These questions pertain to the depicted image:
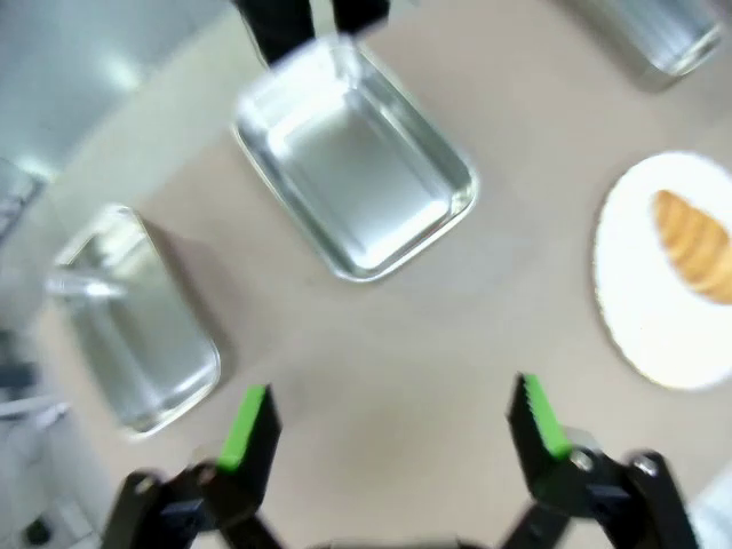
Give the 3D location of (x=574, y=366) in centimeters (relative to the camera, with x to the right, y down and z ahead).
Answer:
(17.9, 7.4, 32.2)

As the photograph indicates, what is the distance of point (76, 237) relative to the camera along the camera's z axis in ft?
4.563

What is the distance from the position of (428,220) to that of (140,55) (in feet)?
5.868

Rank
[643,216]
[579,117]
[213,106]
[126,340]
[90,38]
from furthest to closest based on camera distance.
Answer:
[90,38], [213,106], [126,340], [579,117], [643,216]

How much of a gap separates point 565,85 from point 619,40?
3.20 inches

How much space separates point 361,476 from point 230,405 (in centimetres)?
13.3

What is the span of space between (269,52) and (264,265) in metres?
0.726

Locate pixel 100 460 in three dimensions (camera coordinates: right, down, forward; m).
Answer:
(-0.295, 0.199, 0.362)

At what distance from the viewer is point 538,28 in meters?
0.344

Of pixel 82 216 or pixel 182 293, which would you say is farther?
pixel 82 216

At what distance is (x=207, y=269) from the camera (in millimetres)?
361

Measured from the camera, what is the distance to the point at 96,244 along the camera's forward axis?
338 millimetres

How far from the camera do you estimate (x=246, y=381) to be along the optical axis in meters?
0.352

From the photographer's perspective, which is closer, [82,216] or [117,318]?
[117,318]

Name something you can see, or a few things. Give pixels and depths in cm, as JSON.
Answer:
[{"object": "croissant", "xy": [695, 243], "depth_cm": 27.9}]

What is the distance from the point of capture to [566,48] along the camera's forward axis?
1.113 ft

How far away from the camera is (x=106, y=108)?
4.720 ft

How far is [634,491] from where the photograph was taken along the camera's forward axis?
7.6cm
